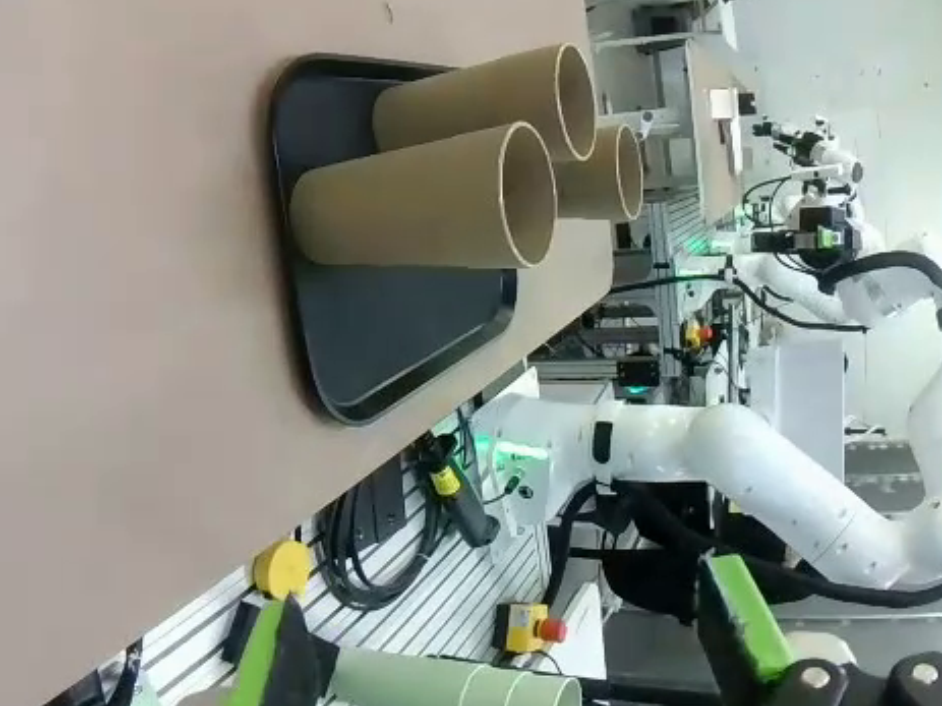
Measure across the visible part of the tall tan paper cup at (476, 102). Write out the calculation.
Real size ≈ 16.2 cm
Edge pixels: (377, 102), (593, 102)
Size in the image = 593 − 377 = 216 px
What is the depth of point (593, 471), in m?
1.03
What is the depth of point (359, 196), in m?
0.43
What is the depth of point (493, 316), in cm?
73.0
